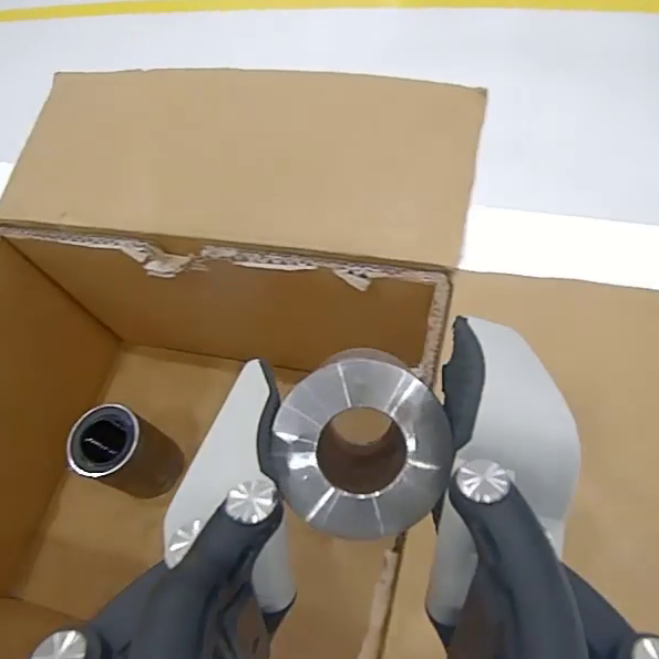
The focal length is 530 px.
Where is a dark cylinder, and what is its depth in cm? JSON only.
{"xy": [114, 446], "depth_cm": 37.6}
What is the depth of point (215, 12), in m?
1.894
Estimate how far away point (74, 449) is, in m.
0.350
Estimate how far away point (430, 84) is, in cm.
30.6
